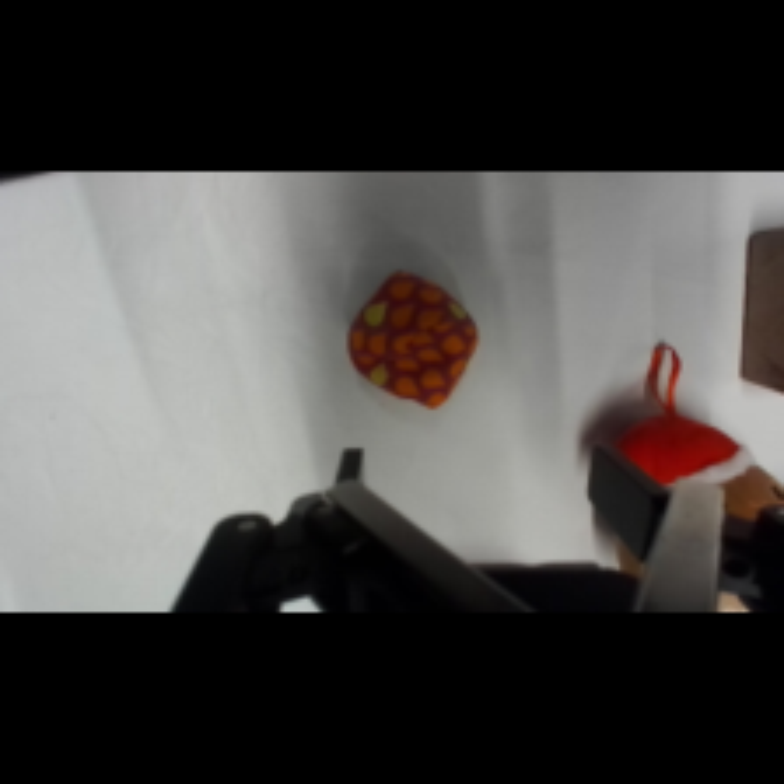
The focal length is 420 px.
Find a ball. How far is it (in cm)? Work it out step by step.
Location: (414, 341)
Edges: (361, 308), (463, 369)
Size in the image = √((463 − 361)² + (369 − 308)²) = 119 px
Real size ≈ 6.0 cm
Depth = focal length × real size ÷ size in the image = 420 × 6.0 ÷ 119 = 21.2 cm
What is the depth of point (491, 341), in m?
0.26
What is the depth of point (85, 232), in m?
0.24
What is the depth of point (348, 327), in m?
0.25
